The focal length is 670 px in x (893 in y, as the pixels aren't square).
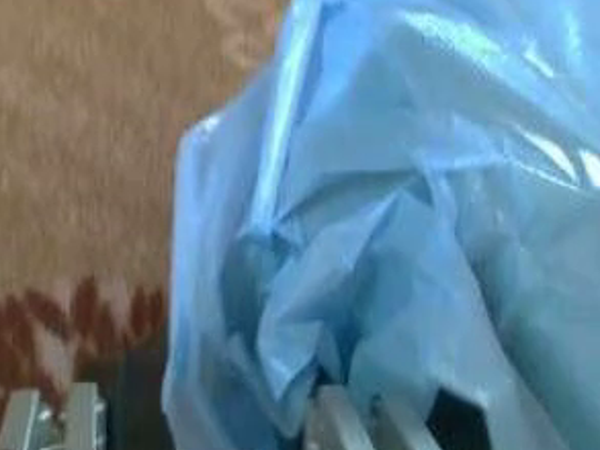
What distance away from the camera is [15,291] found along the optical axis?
37.9 centimetres

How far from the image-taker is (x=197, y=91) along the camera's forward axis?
0.561 m

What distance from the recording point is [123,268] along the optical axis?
0.436m

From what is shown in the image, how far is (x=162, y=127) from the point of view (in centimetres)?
51.7

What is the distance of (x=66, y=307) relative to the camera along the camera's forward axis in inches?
15.60

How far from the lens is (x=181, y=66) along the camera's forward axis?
563mm

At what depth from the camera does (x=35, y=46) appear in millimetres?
475
